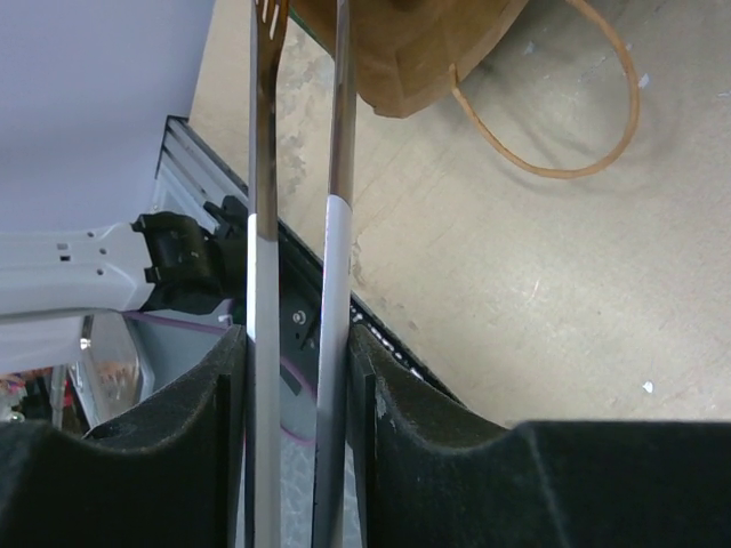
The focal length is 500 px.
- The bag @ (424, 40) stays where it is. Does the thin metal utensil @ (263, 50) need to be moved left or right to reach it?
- right
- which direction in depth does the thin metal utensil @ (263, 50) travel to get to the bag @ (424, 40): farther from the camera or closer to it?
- farther
